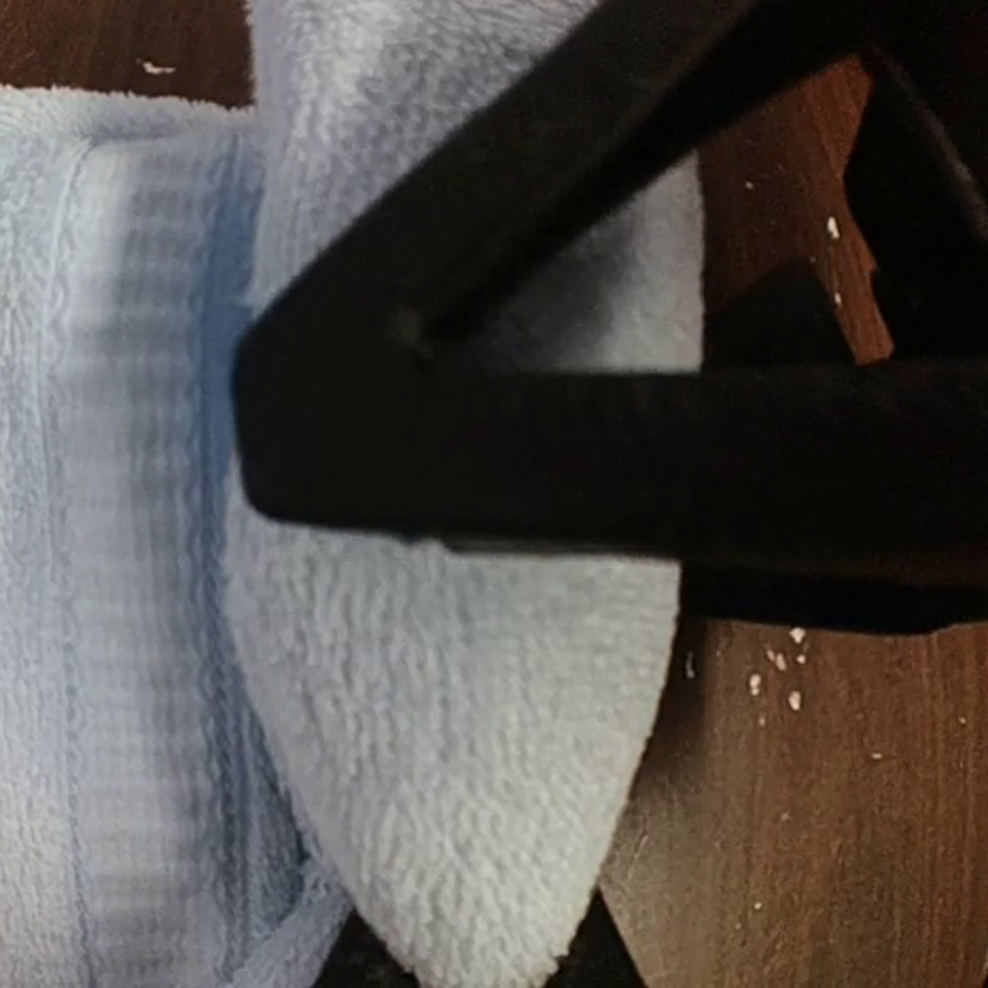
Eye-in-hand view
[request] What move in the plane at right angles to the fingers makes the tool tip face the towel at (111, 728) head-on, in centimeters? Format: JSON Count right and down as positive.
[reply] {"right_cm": -4.9, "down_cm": -2.5}
